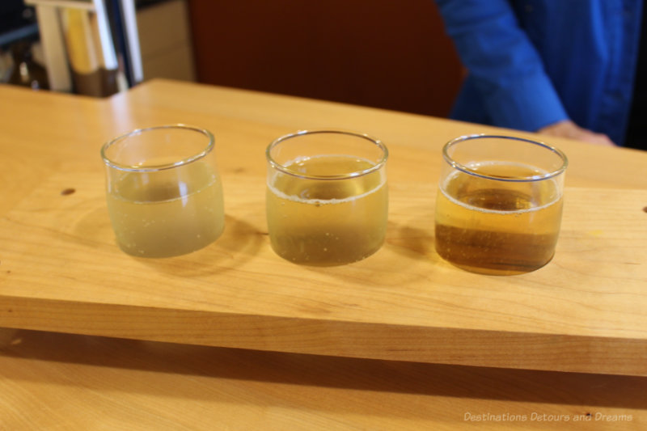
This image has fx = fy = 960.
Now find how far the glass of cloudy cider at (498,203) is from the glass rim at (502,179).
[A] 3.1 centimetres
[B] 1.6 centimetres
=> [B]
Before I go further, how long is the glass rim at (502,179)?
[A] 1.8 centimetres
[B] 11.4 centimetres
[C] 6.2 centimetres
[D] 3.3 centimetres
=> [C]
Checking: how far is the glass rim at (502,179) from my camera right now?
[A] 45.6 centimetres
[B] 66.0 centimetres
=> [A]
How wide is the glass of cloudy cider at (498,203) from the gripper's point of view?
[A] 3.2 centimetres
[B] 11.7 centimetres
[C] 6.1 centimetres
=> [C]
